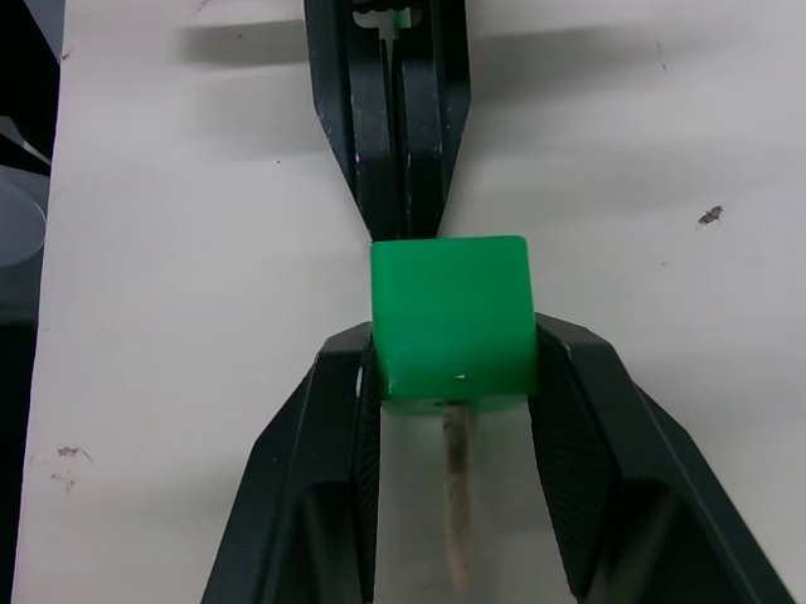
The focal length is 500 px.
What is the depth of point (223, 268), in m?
0.115
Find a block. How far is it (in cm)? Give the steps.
Location: (452, 322)
Endpoints: (372, 328), (535, 319)
Apparent size = √((535 − 372)² + (328 − 319)²) = 163 px
Actual size ≈ 2.7 cm
Distance = focal length × actual size ÷ apparent size = 500 × 2.7 ÷ 163 = 8.3 cm
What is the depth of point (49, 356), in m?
0.110
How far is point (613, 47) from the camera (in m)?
0.134
